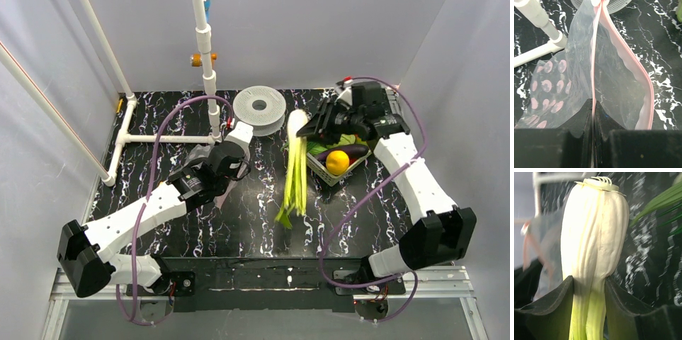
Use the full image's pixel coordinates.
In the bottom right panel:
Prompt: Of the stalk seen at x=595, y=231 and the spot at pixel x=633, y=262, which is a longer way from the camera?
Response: The spot at pixel x=633, y=262.

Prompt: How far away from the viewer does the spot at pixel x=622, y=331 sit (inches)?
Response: 2.6 in.

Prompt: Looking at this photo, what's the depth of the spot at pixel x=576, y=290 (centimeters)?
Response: 13.6 cm.

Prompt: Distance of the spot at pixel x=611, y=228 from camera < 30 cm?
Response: Yes.

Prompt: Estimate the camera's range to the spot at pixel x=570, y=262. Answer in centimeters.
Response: 13.2 cm.

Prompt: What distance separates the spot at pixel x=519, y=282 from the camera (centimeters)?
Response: 28.1 cm.

